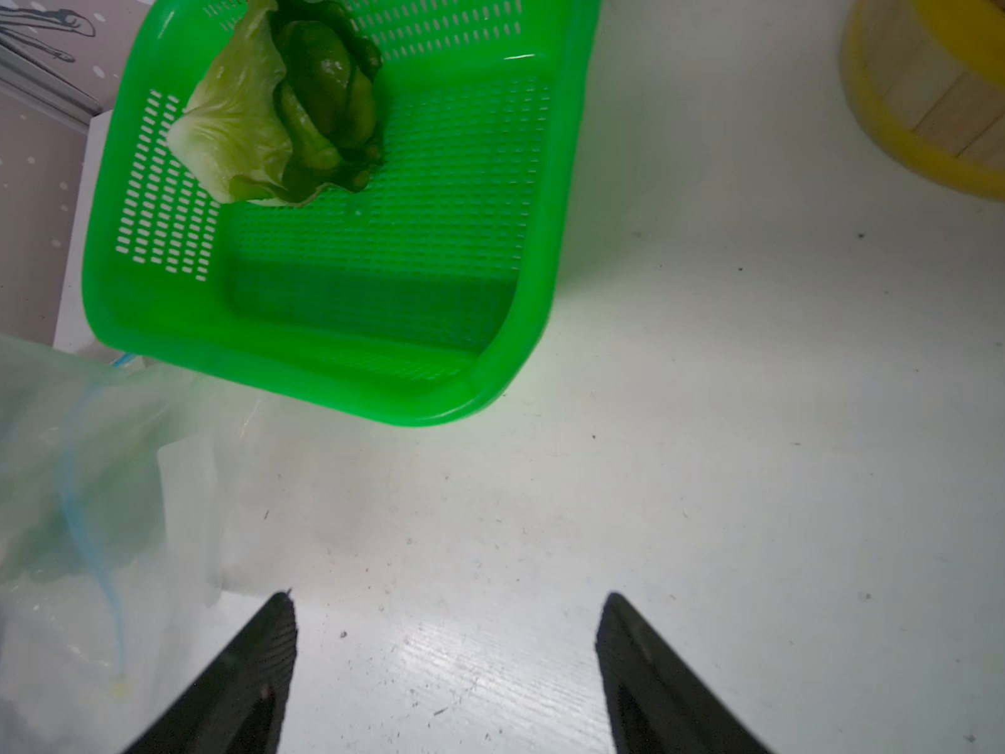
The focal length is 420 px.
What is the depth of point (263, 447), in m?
0.360
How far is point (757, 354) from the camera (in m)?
0.210
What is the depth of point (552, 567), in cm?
24.3
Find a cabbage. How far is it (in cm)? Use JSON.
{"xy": [274, 134], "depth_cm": 25.8}
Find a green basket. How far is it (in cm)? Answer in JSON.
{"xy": [371, 302], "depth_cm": 32.0}
